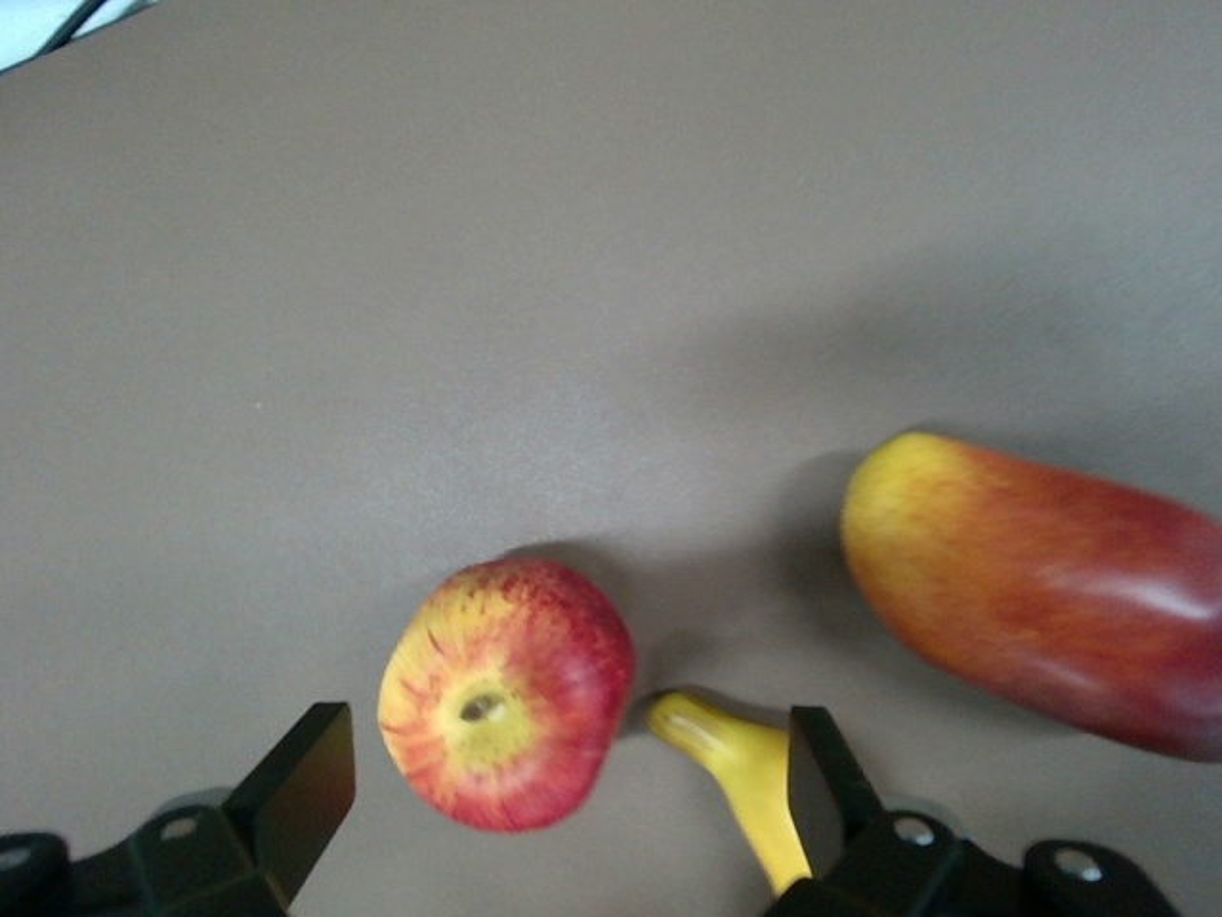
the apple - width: 62 millimetres
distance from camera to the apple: 191 millimetres
